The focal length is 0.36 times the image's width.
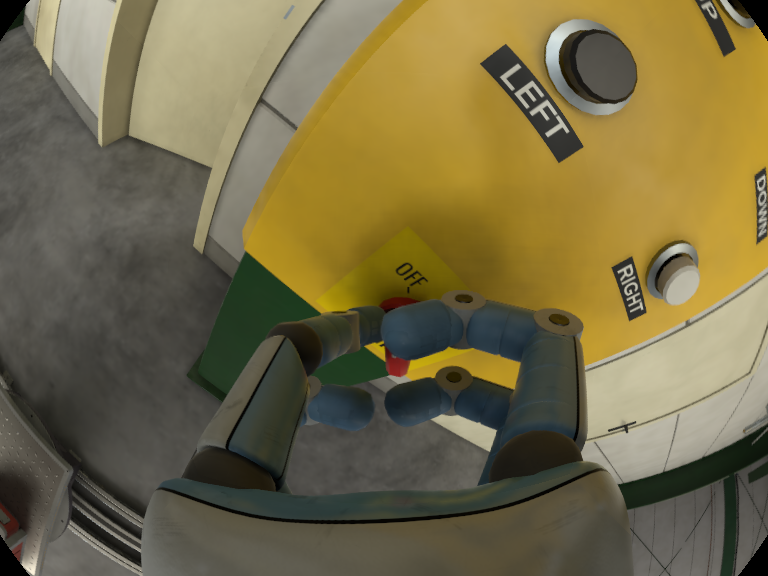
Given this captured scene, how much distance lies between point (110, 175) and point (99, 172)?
0.254 ft

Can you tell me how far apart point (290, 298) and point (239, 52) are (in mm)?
1201

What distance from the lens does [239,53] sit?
0.743 metres

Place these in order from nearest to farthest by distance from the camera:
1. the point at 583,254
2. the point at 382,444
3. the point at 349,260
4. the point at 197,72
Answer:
1. the point at 583,254
2. the point at 349,260
3. the point at 197,72
4. the point at 382,444

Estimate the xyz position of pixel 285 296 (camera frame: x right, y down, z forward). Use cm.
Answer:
(-11.3, 1.0, 30.3)

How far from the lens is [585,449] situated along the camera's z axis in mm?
1417

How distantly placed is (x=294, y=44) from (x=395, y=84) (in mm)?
642

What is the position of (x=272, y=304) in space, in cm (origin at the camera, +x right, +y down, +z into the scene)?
(-13.9, 2.1, 32.4)

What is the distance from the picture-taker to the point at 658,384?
2.573 ft

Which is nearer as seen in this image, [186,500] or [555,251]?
[186,500]

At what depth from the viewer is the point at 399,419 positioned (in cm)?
9.8

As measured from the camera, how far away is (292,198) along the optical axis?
12.3 cm

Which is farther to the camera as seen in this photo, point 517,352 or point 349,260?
point 349,260

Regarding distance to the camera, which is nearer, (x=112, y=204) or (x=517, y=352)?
(x=517, y=352)

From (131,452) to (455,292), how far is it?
3.844 feet

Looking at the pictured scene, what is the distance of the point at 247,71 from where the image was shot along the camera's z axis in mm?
827

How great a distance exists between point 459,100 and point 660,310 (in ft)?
0.486

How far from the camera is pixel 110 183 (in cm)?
79.6

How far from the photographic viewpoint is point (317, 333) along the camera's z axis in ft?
0.283

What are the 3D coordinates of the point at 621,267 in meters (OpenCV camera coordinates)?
(0.108, -0.009, 0.092)

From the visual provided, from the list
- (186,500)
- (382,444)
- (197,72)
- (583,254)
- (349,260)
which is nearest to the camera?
(186,500)

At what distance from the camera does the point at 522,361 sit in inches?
2.69

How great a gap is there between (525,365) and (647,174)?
9.0 centimetres
